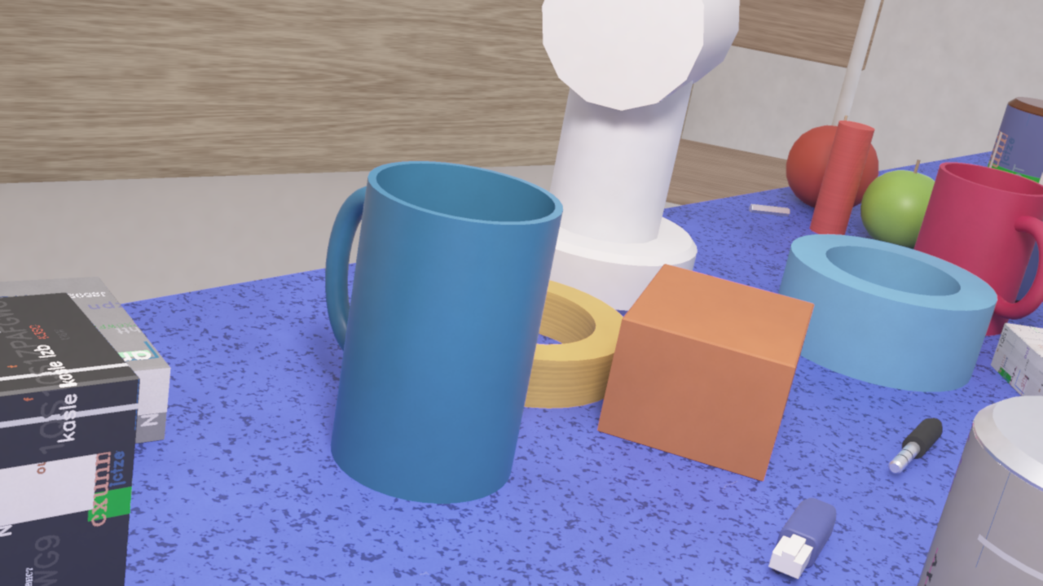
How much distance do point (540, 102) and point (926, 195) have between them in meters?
3.011

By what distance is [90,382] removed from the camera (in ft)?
1.097

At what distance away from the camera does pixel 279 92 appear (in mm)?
3256

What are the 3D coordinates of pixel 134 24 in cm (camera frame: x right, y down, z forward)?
(-92.8, -64.7, 294.1)

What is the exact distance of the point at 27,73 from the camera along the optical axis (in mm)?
2828

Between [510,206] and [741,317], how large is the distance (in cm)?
12.9

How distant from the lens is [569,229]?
0.696 meters

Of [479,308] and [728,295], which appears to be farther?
[728,295]

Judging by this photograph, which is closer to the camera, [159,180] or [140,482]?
[140,482]

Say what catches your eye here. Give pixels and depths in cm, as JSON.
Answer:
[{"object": "plug", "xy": [917, 443], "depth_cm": 57.2}]

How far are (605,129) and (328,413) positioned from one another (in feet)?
0.808

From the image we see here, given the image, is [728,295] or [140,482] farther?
[728,295]

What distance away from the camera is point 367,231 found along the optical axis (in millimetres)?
445

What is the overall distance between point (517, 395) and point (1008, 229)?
0.411 metres

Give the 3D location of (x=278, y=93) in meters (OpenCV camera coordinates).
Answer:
(-0.646, -0.532, 3.254)

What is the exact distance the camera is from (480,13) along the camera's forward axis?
11.701 feet

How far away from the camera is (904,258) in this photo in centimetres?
72.6

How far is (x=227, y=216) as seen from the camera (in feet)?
9.682
